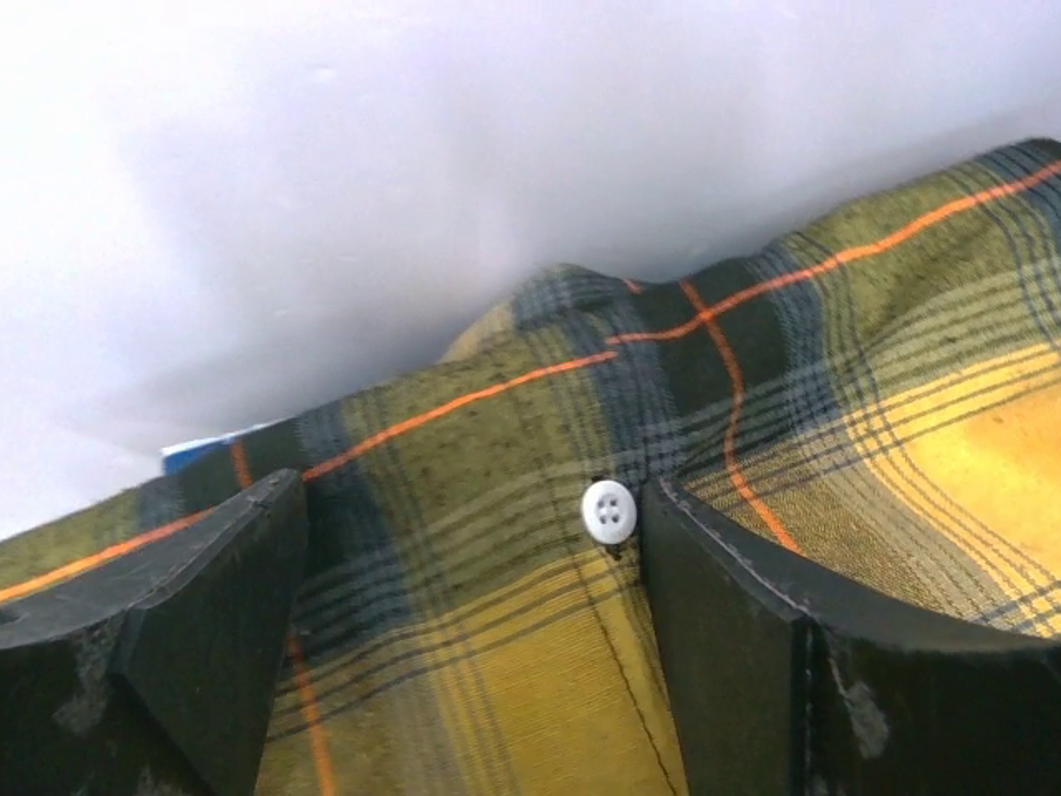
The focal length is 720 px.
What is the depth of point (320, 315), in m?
0.193
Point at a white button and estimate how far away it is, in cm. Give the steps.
Pixel: (607, 501)
Endpoints: (594, 483), (622, 539)
Span in the image = √((622 − 594)² + (539 − 483)²) = 63 px
Real span ≈ 1.3 cm
Depth = focal length × real span ÷ span in the image = 720 × 1.3 ÷ 63 = 14.9 cm
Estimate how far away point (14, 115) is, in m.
0.118
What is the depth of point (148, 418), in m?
0.218
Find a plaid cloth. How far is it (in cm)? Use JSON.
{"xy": [904, 385], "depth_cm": 16.5}
